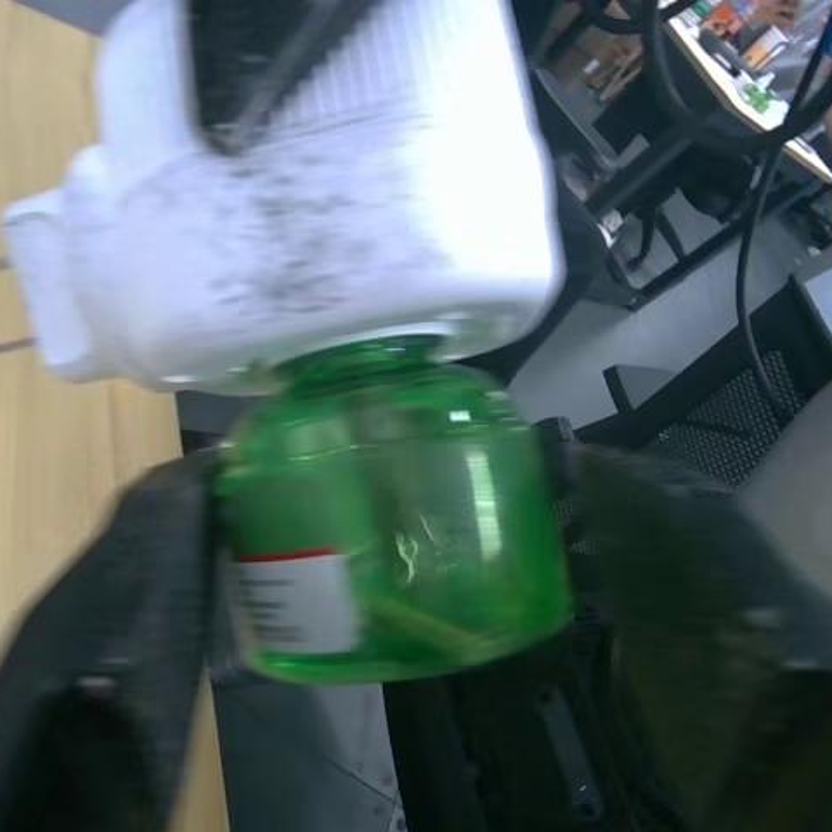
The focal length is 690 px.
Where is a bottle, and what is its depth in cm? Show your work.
Location: (392, 529)
Opposite edges: (221, 544), (547, 479)
Size in the image = sqrt((547 - 221)^2 + (544 - 479)^2) = 332 px
Real size ≈ 4.3 cm
Distance = focal length * real size / size in the image = 690 * 4.3 / 332 = 8.9 cm
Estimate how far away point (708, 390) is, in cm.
50.4
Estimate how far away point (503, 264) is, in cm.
7.2
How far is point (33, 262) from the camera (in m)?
0.085
